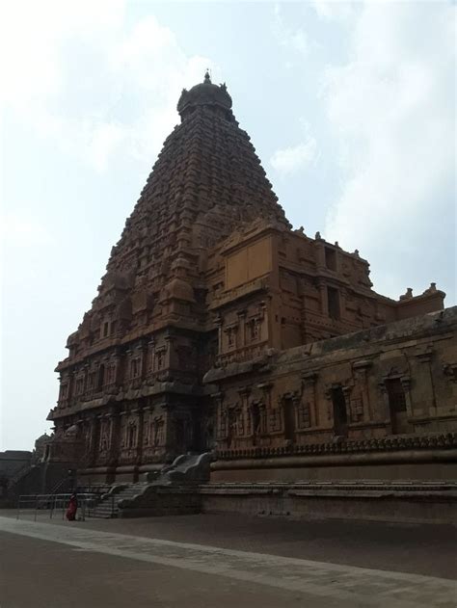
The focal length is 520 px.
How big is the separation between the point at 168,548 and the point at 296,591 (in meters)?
5.90

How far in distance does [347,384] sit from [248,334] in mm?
7932

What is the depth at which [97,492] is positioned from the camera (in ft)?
108

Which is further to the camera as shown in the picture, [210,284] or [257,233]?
[210,284]

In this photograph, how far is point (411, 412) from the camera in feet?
56.4

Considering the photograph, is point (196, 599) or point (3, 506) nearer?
point (196, 599)

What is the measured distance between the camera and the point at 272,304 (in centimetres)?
2589

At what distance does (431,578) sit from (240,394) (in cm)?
1652

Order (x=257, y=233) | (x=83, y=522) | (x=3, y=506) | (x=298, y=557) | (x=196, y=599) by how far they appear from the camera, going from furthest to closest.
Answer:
(x=3, y=506), (x=257, y=233), (x=83, y=522), (x=298, y=557), (x=196, y=599)

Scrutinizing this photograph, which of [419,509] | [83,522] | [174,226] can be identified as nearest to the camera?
[419,509]

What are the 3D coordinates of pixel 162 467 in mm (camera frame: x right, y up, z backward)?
(-3876, -9618, -30719)

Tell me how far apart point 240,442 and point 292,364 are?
4.88 meters

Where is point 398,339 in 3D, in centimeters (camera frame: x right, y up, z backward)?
(590, -124, -1814)

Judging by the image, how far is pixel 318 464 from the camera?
779 inches

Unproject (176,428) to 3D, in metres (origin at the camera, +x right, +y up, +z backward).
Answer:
(-3.22, -7.77, -32.69)

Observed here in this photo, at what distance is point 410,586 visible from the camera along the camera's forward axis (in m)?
7.68

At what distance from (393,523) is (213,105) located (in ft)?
164

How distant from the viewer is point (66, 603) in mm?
6762

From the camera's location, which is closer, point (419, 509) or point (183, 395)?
point (419, 509)

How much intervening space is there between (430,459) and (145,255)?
107 ft

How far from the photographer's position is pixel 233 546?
41.9 feet

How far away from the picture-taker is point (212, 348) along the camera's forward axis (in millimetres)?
34906

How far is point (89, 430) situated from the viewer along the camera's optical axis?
131 feet
